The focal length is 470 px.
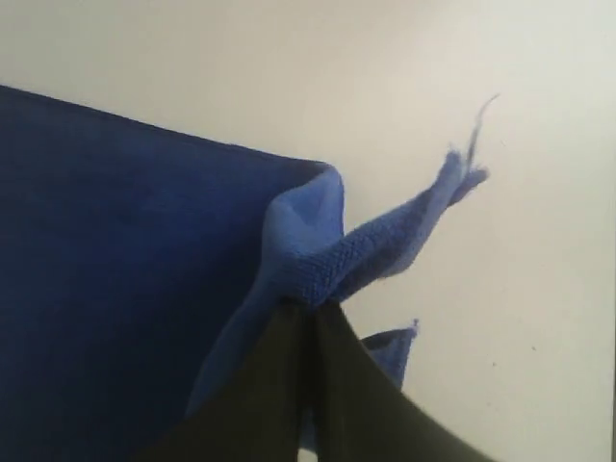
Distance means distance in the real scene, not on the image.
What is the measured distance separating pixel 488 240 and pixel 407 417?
0.32 meters

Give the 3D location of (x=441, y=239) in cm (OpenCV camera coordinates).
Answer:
(10.0, 2.2, 35.3)

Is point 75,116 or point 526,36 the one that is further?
point 526,36

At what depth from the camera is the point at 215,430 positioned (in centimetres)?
6.4

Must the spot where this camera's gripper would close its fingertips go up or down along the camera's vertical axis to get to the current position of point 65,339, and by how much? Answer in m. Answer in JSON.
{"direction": "down", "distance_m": 0.044}

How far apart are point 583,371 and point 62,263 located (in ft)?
1.24

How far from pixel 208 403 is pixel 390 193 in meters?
0.29

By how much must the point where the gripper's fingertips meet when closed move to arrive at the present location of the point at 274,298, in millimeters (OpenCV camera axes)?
(-8, -8, 9)

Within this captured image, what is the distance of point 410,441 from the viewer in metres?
0.06

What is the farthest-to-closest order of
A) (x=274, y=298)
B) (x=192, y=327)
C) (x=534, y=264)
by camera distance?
(x=534, y=264) → (x=192, y=327) → (x=274, y=298)

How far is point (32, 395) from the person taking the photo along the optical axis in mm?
273

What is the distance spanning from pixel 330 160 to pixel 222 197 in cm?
8.3

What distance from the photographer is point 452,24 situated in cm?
38.3

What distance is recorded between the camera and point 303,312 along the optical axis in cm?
10.7

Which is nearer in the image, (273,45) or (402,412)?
(402,412)

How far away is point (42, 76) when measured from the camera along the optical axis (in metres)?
0.30

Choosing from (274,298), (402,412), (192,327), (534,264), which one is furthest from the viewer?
(534,264)

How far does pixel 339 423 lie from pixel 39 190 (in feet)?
0.91

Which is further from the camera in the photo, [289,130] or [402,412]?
[289,130]

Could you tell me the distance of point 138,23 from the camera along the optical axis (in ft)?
1.06

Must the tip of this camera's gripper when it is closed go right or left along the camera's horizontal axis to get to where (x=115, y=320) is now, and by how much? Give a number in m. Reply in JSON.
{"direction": "left", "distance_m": 0.115}

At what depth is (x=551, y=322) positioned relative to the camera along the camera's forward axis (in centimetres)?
36.4

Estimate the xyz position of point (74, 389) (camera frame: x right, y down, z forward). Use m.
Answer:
(-0.135, 0.105, 0.279)

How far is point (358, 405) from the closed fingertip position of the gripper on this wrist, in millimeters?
48

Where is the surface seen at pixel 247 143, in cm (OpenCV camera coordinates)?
(-4.1, -4.5, 32.8)

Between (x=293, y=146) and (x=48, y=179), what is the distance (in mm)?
156

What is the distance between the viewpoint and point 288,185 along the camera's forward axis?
32.4 cm
